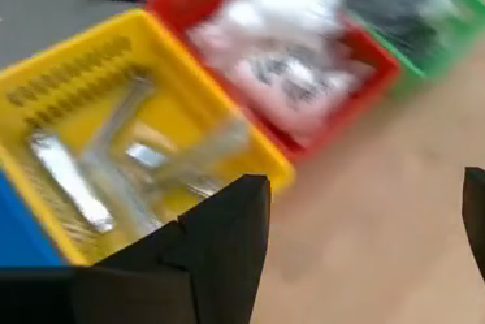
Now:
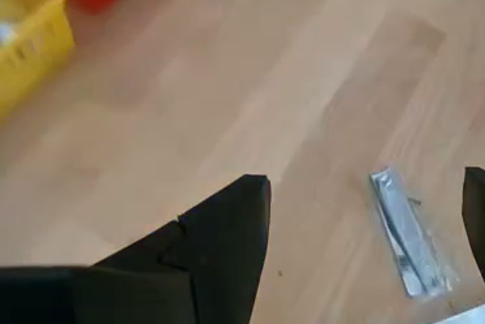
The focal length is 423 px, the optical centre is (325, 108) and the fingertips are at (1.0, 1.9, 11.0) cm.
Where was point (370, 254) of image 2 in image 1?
out of view
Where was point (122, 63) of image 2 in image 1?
[300, 229]
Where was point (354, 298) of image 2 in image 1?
out of view
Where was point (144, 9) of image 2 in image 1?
[324, 175]
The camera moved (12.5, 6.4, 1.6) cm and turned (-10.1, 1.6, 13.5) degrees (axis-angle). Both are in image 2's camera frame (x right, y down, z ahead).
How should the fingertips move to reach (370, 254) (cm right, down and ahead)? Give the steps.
Match in image 1: out of view, so can't triangulate
Depth: about 26.2 cm
Right of the camera = (x - centre x) * depth / focal length = (370 - 325) * 26.2 / 423 = 2.8 cm
Down from the camera = (y - centre y) * depth / focal length = (254 - 108) * 26.2 / 423 = 9.0 cm
From the fingertips = (right, down, depth) - fingertips = (2.8, 9.0, 26.2) - (1.0, 1.9, 11.0) = (1.8, 7.1, 15.2) cm
Is that point where the fingertips would close? no
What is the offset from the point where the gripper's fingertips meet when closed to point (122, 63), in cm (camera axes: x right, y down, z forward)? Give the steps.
Match in image 1: (300, 229)
Lens distortion: small
With the camera's turn undone = (300, 229) rotated by (10.1, -1.6, -13.5) degrees = (309, 156)
Shift in x = 309 - 122 = 187 px
Pixels from centre = 309 - 325 = -16 px
Depth = (focal length * move right - pixels from centre * move ahead) / shift = (423 * 12.5 - (-16) * 1.6) / 187 = (5287.5 - (-25.6)) / 187 = 5313.1 / 187 = 28.4 cm
Right of the camera = (x - centre x) * depth / focal length = (122 - 325) * 28.4 / 423 = -13.6 cm
Down from the camera = (y - centre y) * depth / focal length = (63 - 108) * 28.4 / 423 = -3.0 cm
From the fingertips = (right, down, depth) - fingertips = (-13.6, -3.0, 28.4) - (1.0, 1.9, 11.0) = (-14.6, -4.9, 17.4) cm
Is that point where the fingertips would close? no
